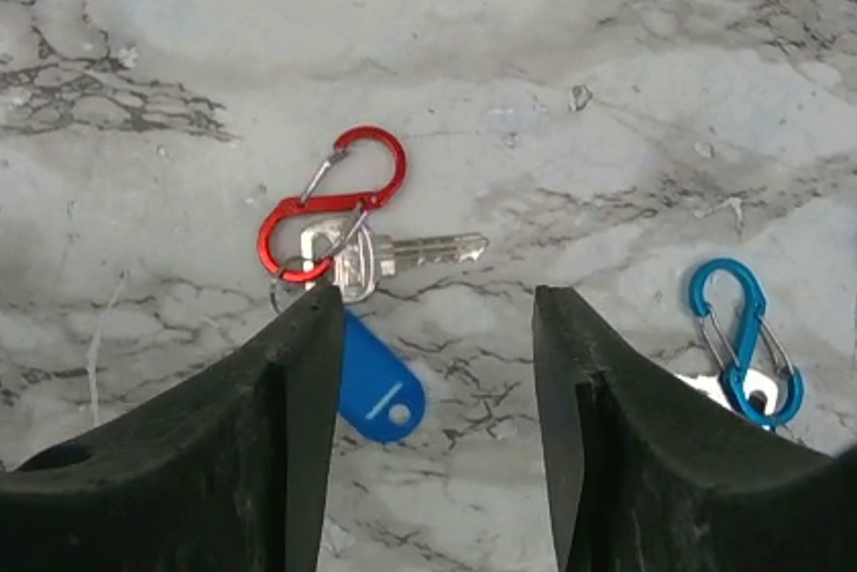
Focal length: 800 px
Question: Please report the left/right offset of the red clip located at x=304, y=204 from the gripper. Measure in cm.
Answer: 4.0 cm left

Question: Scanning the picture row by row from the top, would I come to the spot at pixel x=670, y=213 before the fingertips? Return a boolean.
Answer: true

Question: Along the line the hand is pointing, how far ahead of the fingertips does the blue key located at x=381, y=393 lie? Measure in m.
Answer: 0.021 m

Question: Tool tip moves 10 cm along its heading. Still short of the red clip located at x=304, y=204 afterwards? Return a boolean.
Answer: false

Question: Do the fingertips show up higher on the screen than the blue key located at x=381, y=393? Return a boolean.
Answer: true

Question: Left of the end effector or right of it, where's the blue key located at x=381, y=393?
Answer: left

